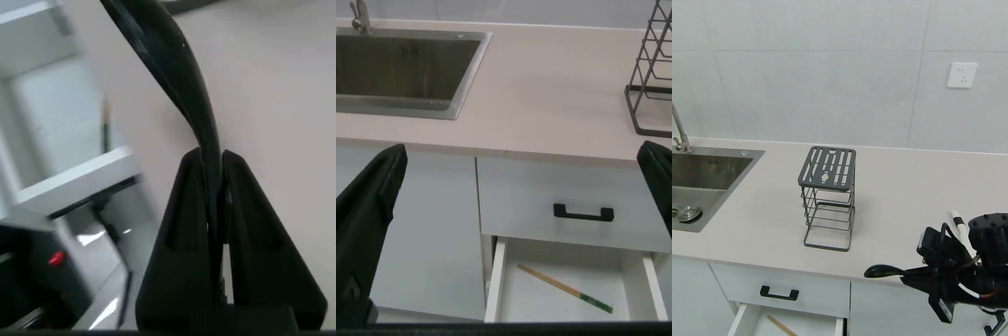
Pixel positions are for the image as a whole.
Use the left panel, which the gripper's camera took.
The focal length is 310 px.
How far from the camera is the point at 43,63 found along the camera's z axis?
0.65m

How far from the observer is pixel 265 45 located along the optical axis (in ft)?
0.68

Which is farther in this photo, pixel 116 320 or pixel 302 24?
pixel 116 320

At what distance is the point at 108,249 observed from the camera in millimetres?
706

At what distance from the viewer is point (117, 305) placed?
2.212 ft

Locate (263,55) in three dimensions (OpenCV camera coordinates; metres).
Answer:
(0.066, -0.078, 0.205)

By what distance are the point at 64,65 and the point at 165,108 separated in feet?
1.77

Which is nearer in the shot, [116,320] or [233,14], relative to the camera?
[233,14]

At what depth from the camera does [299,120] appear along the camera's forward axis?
193 mm

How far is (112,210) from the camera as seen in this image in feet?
3.05

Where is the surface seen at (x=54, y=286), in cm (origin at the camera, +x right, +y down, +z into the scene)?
(-25.5, 26.7, 70.1)

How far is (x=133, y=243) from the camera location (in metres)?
0.91

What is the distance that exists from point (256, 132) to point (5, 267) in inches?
29.01

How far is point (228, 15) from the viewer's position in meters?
0.21

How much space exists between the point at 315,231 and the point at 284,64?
4.48 inches

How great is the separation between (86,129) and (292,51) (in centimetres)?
48.5
